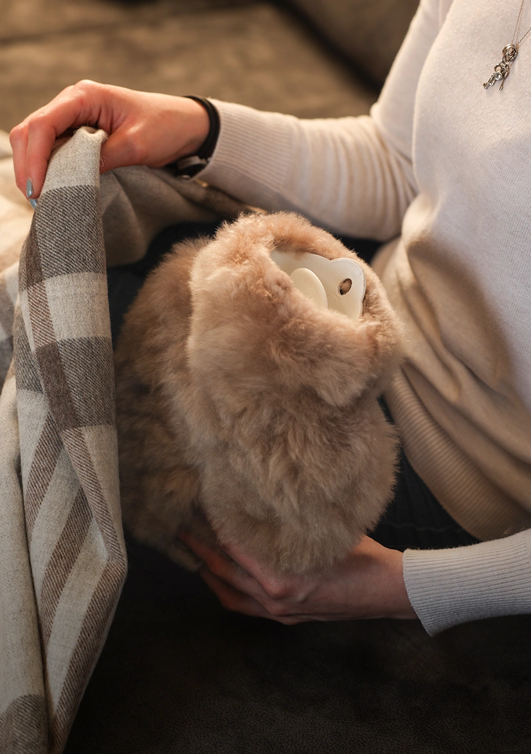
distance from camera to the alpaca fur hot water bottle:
47.4 centimetres.
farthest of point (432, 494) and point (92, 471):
Point (432, 494).
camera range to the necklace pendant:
58.2 centimetres.
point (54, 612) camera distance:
50.8 centimetres.
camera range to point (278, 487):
48.4 centimetres.
